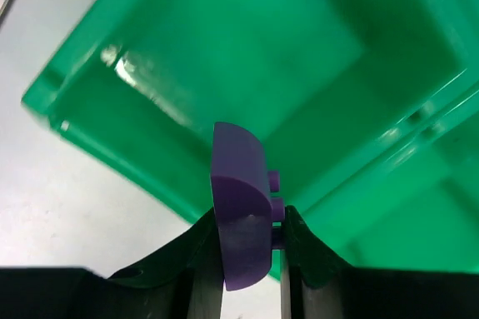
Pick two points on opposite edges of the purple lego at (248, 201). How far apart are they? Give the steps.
True span ≈ 6.1 cm
Edge pixels: (237, 126), (260, 279)
Span in pixels = √((260 − 237)² + (279 − 126)²) = 155 px
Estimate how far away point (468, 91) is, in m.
0.132
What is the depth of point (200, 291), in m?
0.086
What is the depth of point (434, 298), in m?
0.032
